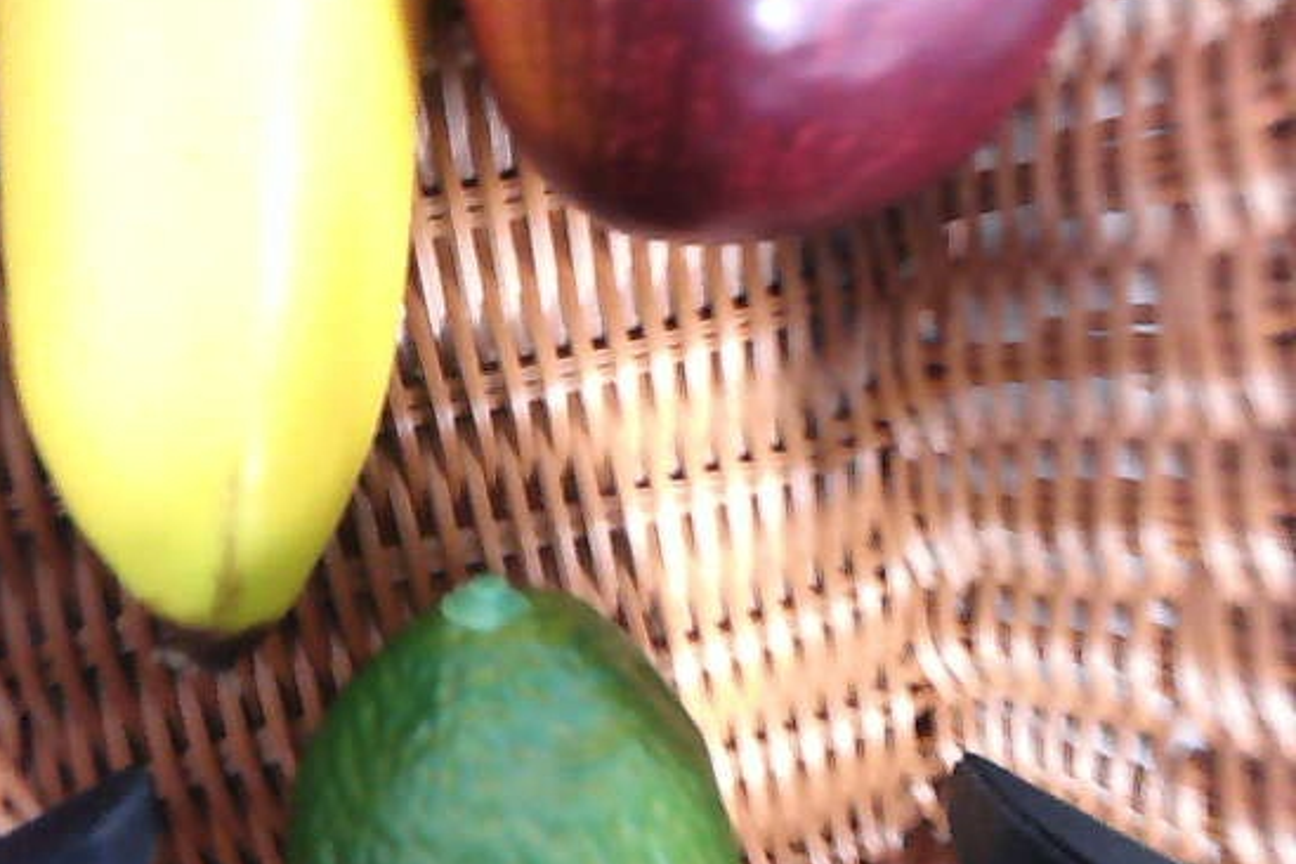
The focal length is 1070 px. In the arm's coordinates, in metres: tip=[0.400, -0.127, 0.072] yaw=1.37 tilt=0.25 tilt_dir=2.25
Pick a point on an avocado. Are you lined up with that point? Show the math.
Avocado: at (520, 858)
Spot straight below the gripper: (566, 789)
Gap right in the picture ≈ -0.007 m
Gap up in the picture ≈ 0.000 m
Picture right, in the arm's axes = (cos(yaw), sin(yaw)) = (cos(1.37), sin(1.37)) = (0.199, 0.980)
Picture up, in the arm's axes = (-sin(yaw), cos(yaw)) = (-0.980, 0.199)
Move = gap right × picture right + gap up × picture up = -0.007 × (0.199, 0.980) + 0.000 × (-0.980, 0.199) = (-0.001, -0.007) m
Target = tip + move = (0.400, -0.127) + (-0.001, -0.007) = (0.399, -0.134) m
Distance to move = √((-0.001)² + (-0.007)²) = 0.007 m
Lined up (within 0.02 m)? 0.007 < 0.02, so yes
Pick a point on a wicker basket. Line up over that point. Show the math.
Wicker basket: at (777, 579)
Spot straight below the gripper: (566, 789)
Gap right in the picture ≈ 0.040 m
Gap up in the picture ≈ 0.015 m
Picture right, in the arm's axes = (cos(yaw), sin(yaw)) = (cos(1.37), sin(1.37)) = (0.199, 0.980)
Picture up, in the arm's axes = (-sin(yaw), cos(yaw)) = (-0.980, 0.199)
Move = gap right × picture right + gap up × picture up = 0.040 × (0.199, 0.980) + 0.015 × (-0.980, 0.199) = (-0.007, 0.042) m
Target = tip + move = (0.400, -0.127) + (-0.007, 0.042) = (0.393, -0.085) m
Distance to move = √((-0.007)² + 0.042²) = 0.043 m
Lined up before moving (within 0.02 m)? 0.043 ≥ 0.02, so no
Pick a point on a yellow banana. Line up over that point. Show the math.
Yellow banana: at (204, 270)
Spot straight below the gripper: (566, 789)
Gap right in the picture ≈ -0.036 m
Gap up in the picture ≈ 0.058 m
Picture right, in the arm's axes = (cos(yaw), sin(yaw)) = (cos(1.37), sin(1.37)) = (0.199, 0.980)
Picture up, in the arm's axes = (-sin(yaw), cos(yaw)) = (-0.980, 0.199)
Move = gap right × picture right + gap up × picture up = -0.036 × (0.199, 0.980) + 0.058 × (-0.980, 0.199) = (-0.064, -0.024) m
Target = tip + move = (0.400, -0.127) + (-0.064, -0.024) = (0.336, -0.151) m
Distance to move = √((-0.064)² + (-0.024)²) = 0.068 m
Lined up before moving (within 0.02 m)? 0.068 ≥ 0.02, so no
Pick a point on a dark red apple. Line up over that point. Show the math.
Dark red apple: at (768, 72)
Spot straight below the gripper: (566, 789)
Gap right in the picture ≈ 0.015 m
Gap up in the picture ≈ 0.075 m
Picture right, in the arm's axes = (cos(yaw), sin(yaw)) = (cos(1.37), sin(1.37)) = (0.199, 0.980)
Picture up, in the arm's axes = (-sin(yaw), cos(yaw)) = (-0.980, 0.199)
Move = gap right × picture right + gap up × picture up = 0.015 × (0.199, 0.980) + 0.075 × (-0.980, 0.199) = (-0.071, 0.030) m
Target = tip + move = (0.400, -0.127) + (-0.071, 0.030) = (0.329, -0.097) m
Distance to move = √((-0.071)² + 0.030²) = 0.077 m
Lined up before moving (within 0.02 m)? 0.077 ≥ 0.02, so no
